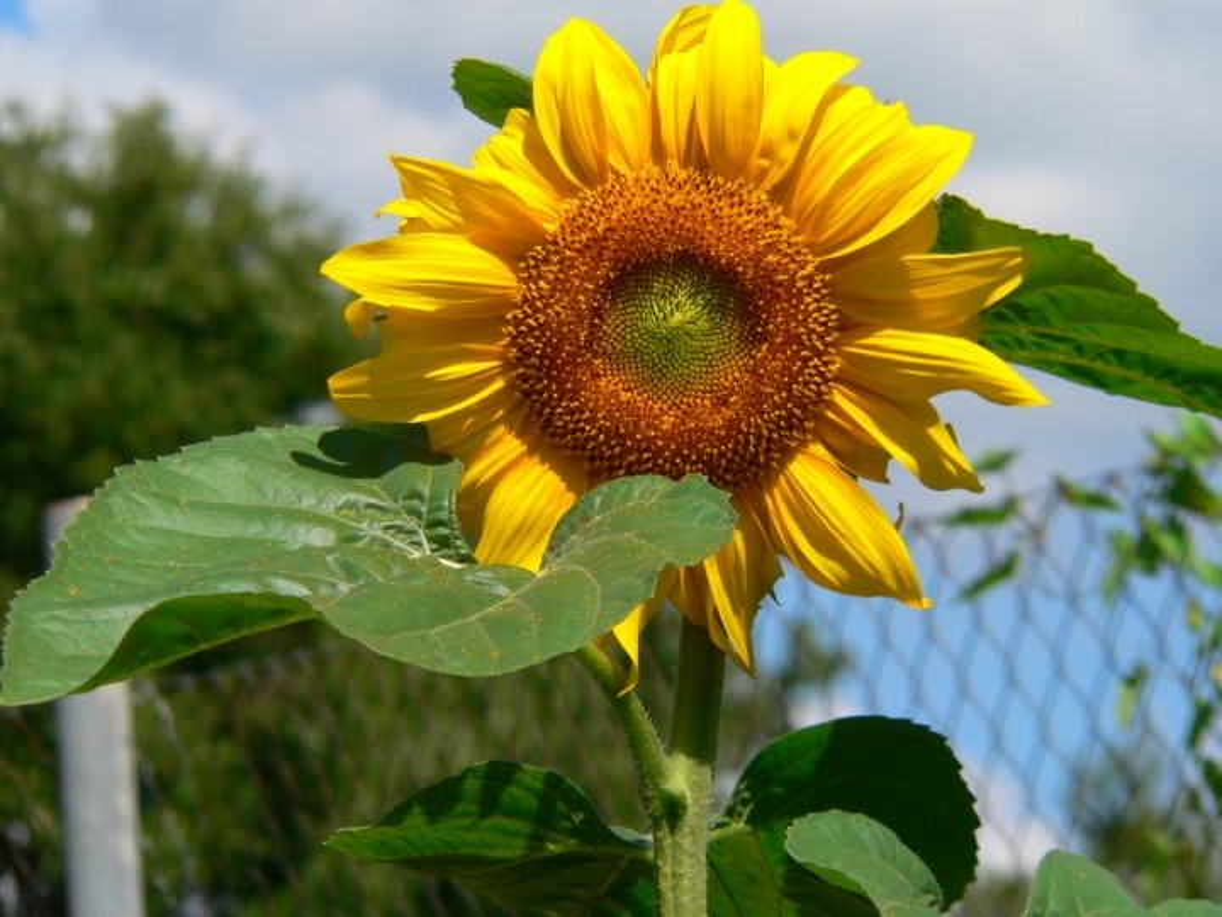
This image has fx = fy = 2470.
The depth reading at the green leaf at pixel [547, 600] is 0.660 m.
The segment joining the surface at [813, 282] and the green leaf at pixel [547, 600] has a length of 0.199 m.
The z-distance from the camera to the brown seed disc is 0.846 m.
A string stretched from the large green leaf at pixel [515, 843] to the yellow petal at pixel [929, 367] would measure 0.198 m.
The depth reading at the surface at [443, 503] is 0.758 m.
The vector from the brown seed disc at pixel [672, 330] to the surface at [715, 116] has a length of 0.082 m.
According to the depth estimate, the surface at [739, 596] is 0.776 m from the camera.
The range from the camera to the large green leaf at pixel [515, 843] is 0.776 m.
